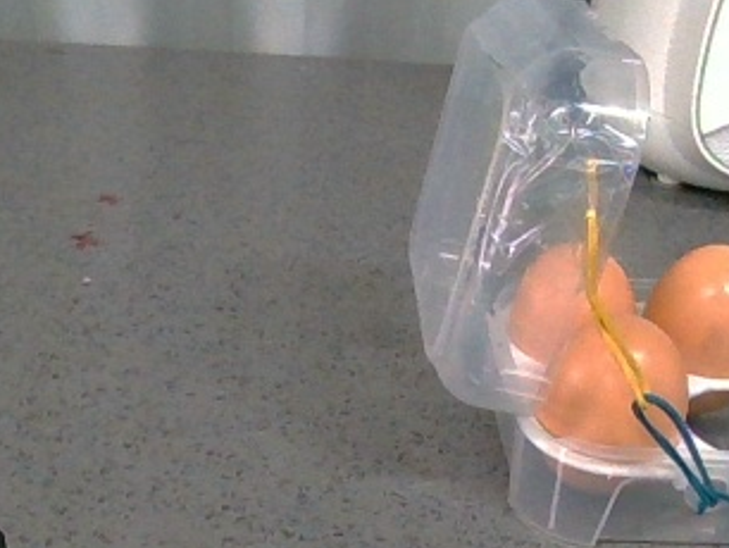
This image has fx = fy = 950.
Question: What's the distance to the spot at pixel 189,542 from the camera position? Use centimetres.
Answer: Roughly 26.2 centimetres

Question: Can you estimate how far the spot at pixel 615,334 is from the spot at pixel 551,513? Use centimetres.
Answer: Roughly 5.4 centimetres

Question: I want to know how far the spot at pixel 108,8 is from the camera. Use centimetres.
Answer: Roughly 74.4 centimetres

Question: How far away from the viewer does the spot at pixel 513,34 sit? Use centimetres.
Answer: Roughly 25.5 centimetres

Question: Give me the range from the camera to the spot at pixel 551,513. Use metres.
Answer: Roughly 0.271 metres

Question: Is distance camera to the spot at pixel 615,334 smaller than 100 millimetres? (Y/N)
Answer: N

